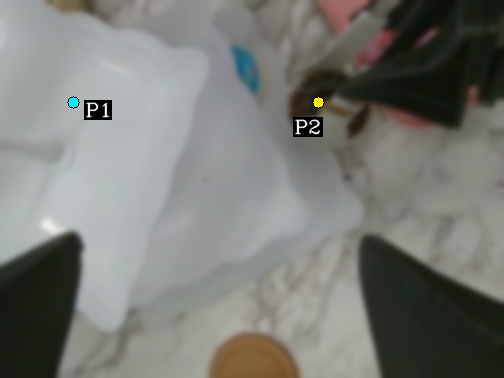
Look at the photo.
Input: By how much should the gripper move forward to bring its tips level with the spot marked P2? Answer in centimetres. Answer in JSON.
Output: {"estimate_cm": 21.8}
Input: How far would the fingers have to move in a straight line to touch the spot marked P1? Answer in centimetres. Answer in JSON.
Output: {"estimate_cm": 15.8}
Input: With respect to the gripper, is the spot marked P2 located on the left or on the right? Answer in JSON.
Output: {"estimate": "right"}
